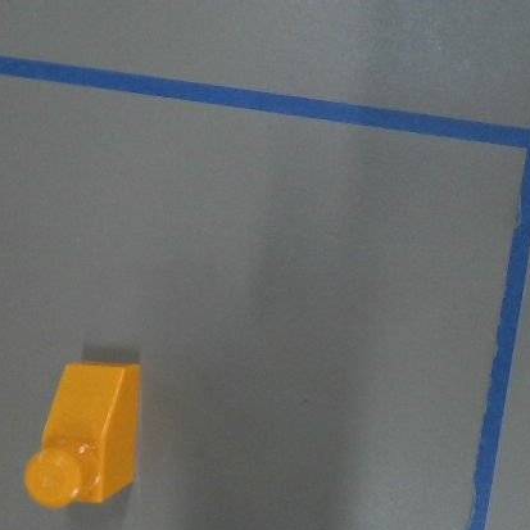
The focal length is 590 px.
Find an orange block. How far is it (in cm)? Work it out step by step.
Position in the image: (84, 462)
Edge pixels: (78, 499), (85, 364)
Size in pixels = √((85 − 78)² + (499 − 364)²) = 135 px
Real size ≈ 6.7 cm
Distance = focal length × real size ÷ size in pixels = 590 × 6.7 ÷ 135 = 29.3 cm
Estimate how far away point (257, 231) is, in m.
0.32
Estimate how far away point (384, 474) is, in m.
0.31
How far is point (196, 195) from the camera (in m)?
0.32
